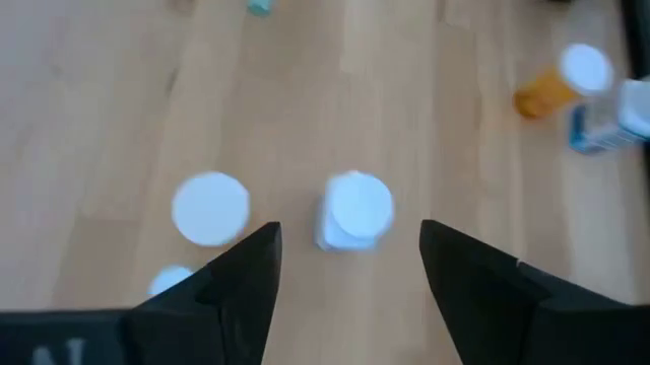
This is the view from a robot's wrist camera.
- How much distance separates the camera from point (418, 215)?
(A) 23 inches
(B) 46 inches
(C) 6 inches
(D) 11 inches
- D
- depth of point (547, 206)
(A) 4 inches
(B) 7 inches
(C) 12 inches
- C
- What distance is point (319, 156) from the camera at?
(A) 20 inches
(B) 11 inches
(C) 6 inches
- B
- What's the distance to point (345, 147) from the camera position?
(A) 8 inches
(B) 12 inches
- B
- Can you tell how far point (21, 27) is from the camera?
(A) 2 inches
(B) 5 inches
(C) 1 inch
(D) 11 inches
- D
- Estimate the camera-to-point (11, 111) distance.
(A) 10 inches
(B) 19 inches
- A
